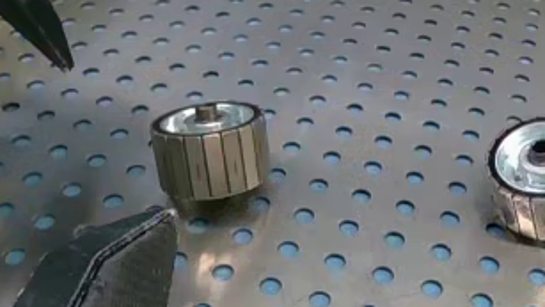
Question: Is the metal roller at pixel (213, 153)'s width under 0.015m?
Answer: Nope.

